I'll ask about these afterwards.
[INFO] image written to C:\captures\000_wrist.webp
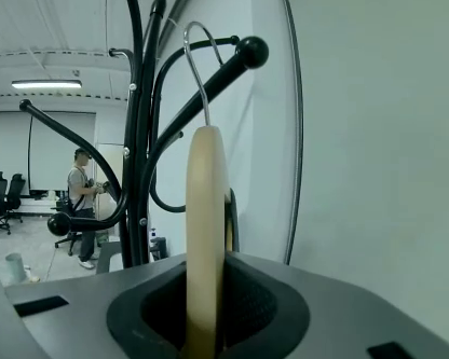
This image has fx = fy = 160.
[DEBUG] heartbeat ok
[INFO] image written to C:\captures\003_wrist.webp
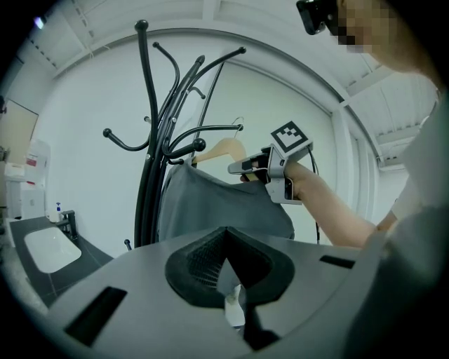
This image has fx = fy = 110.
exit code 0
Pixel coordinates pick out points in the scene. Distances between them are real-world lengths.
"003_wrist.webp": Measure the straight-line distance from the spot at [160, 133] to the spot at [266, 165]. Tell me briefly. Roughly 9.5 inches in a straight line.
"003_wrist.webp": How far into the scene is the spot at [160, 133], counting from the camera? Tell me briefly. Somewhere near 8.1 inches.
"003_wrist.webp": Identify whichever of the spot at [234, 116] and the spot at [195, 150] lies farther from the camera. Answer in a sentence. It would be the spot at [234, 116].
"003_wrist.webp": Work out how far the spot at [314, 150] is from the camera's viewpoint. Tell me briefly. Somewhere near 33.1 inches.
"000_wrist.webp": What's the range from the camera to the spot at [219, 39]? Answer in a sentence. That's 9.7 inches.
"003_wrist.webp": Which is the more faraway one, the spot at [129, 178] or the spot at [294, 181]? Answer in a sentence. The spot at [129, 178] is the more distant one.
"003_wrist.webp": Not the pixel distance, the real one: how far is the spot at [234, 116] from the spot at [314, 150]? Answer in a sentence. It's about 32.9 inches.
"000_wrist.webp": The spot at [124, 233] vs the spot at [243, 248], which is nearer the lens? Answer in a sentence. That's the spot at [124, 233].
